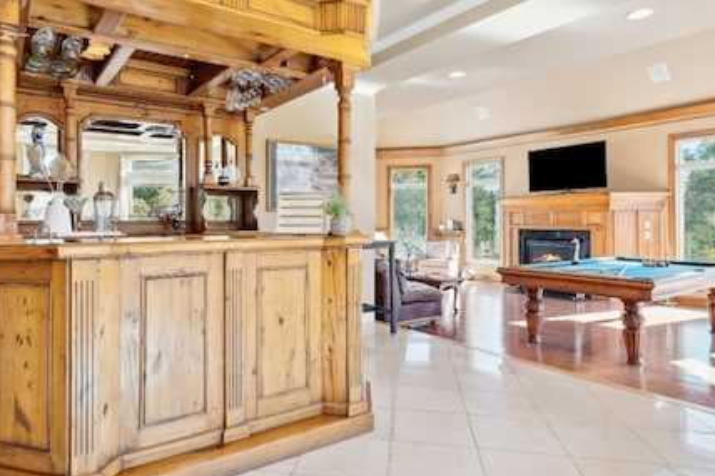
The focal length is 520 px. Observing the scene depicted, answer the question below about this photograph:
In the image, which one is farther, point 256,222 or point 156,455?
point 256,222

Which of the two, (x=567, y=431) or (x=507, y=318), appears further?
(x=507, y=318)

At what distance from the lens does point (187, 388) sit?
2.25m

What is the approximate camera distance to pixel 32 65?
2809 millimetres

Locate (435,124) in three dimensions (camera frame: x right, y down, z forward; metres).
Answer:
(1.55, -2.33, 10.70)

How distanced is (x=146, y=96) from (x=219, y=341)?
2410 millimetres

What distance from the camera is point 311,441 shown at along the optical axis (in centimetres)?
255

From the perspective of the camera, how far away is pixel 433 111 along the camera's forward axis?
10278 mm

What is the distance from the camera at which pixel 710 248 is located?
7.95 metres

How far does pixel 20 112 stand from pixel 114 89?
664 millimetres

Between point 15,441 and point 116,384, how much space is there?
44 centimetres

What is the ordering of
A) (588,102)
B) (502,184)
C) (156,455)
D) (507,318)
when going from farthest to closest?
(502,184) > (588,102) > (507,318) > (156,455)

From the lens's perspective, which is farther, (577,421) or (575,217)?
(575,217)

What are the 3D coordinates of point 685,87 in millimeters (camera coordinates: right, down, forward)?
(4521, -2105, 7626)

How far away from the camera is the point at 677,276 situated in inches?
188

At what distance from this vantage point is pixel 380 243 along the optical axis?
5.09 m

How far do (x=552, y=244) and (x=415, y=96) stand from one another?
3.78m

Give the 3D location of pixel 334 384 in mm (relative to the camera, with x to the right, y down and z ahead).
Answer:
(-129, 777, 2770)

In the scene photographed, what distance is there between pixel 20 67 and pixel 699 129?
28.1 feet

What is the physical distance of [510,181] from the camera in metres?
10.5

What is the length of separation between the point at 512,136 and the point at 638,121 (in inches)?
88.8

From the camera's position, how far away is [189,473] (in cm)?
213

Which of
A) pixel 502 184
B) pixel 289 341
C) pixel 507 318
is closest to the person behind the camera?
pixel 289 341
